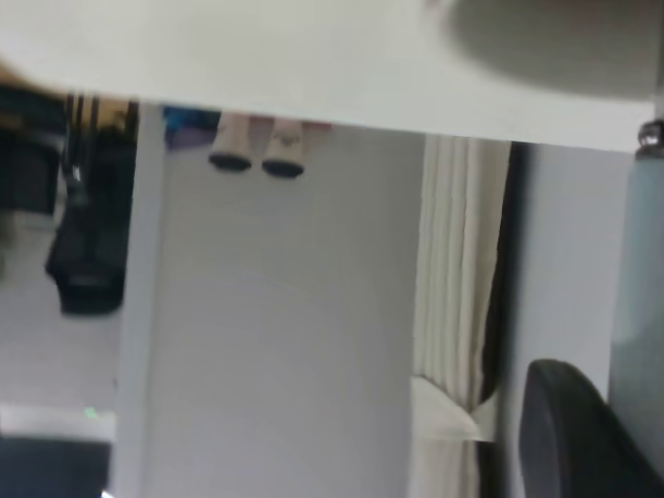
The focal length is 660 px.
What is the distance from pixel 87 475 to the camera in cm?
353.7

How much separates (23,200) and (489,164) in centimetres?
225.1

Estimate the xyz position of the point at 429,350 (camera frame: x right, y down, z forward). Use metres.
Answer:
(0.173, 0.180, 1.171)

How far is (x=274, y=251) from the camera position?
137.3cm

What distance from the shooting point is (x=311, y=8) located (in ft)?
1.173

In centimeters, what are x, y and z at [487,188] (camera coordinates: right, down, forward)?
(25.6, -10.0, 109.9)

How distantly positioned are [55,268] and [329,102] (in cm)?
281.3

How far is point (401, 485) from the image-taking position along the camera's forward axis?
4.247ft

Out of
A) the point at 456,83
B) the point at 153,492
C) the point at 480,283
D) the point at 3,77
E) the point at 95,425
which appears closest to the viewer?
the point at 456,83

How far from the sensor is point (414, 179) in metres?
1.368

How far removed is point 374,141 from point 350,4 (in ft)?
3.428

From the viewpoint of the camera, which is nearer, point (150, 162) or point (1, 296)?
point (150, 162)

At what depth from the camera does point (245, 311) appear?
1363mm

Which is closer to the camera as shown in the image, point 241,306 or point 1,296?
point 241,306

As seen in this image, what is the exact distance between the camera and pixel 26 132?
2.750m

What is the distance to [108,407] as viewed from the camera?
11.710 ft

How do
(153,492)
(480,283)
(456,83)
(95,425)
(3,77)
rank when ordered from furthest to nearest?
1. (95,425)
2. (3,77)
3. (153,492)
4. (480,283)
5. (456,83)

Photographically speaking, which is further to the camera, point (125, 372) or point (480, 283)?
point (125, 372)

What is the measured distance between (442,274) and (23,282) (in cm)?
316.0

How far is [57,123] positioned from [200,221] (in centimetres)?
158.0

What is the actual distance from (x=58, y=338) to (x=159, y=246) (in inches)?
100.27

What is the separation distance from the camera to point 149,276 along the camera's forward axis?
1390 millimetres

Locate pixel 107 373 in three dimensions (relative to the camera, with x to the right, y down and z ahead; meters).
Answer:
(-1.201, 0.667, 3.584)
